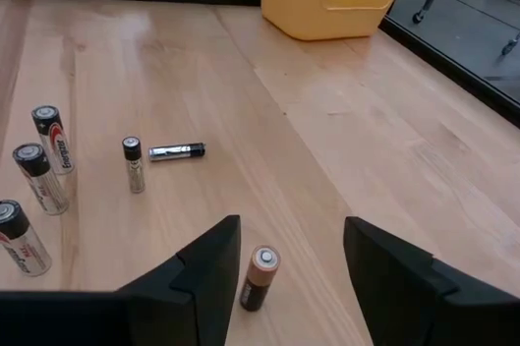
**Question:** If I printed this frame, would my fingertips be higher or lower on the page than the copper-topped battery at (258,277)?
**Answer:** Higher

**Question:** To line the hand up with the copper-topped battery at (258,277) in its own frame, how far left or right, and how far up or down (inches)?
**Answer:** Left 0.5 in, then down 1.8 in

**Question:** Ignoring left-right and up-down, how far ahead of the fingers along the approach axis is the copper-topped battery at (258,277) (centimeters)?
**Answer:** About 2.9 cm

